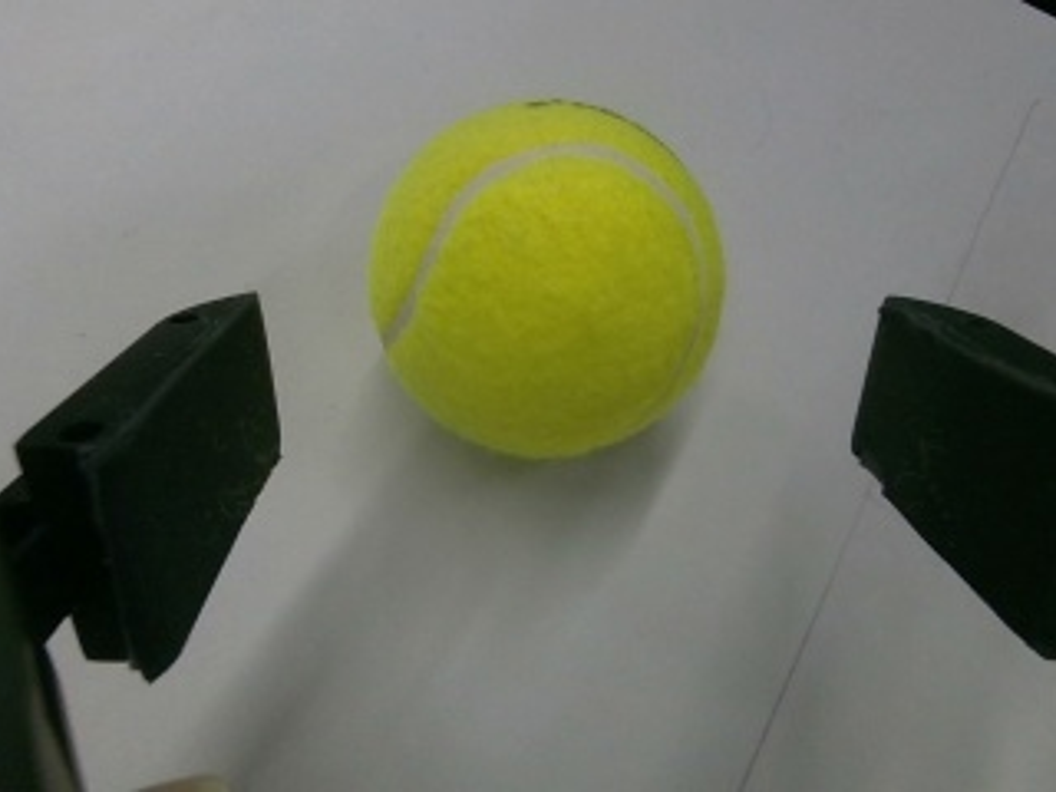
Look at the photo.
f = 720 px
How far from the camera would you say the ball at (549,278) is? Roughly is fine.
11 centimetres from the camera.
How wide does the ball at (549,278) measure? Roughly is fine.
I'd estimate 6 centimetres.
